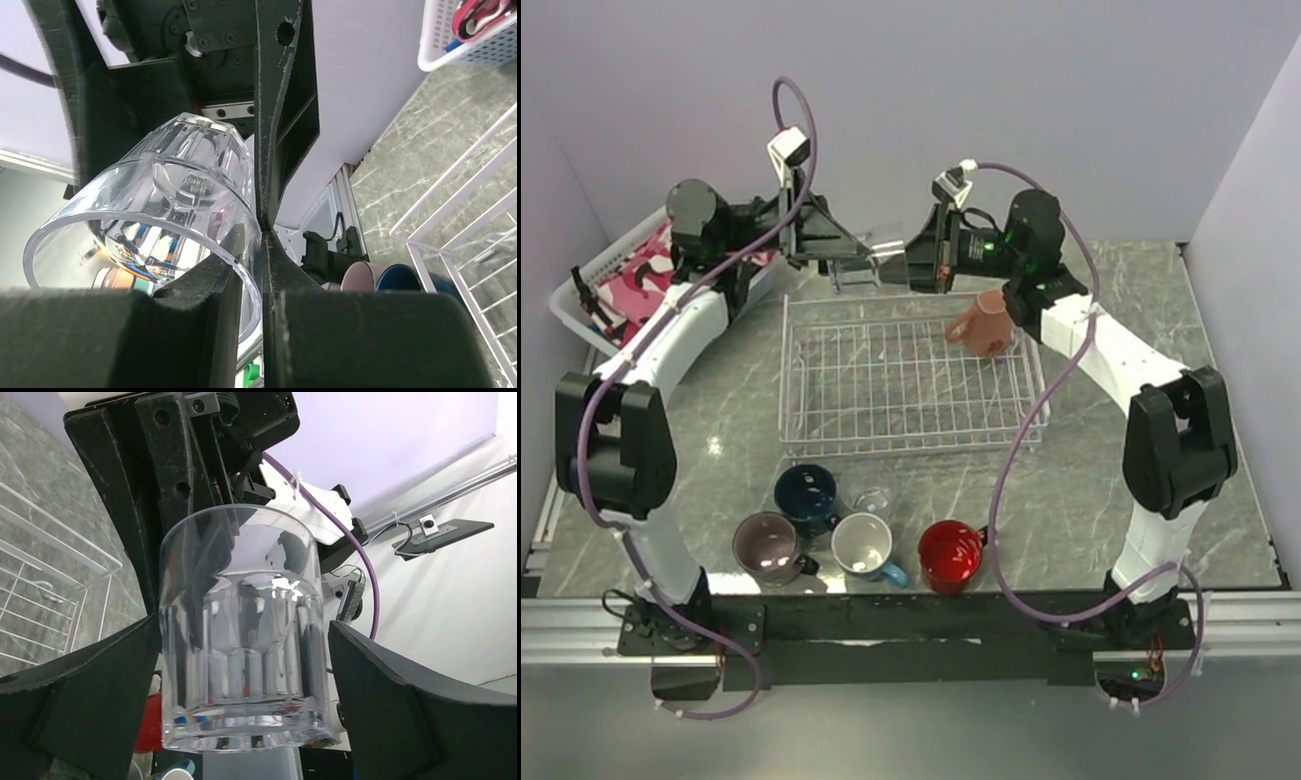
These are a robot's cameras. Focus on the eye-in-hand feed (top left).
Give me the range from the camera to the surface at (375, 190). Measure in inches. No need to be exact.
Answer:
About 26 inches.
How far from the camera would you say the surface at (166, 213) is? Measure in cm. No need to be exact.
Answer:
The camera is 9 centimeters from the surface at (166, 213).
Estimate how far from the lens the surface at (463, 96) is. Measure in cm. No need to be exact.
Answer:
The depth is 51 centimeters.
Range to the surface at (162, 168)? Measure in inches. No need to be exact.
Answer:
The depth is 4 inches.
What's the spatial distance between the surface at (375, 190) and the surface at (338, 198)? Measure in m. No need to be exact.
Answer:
0.14 meters
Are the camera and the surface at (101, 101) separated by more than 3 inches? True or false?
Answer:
true
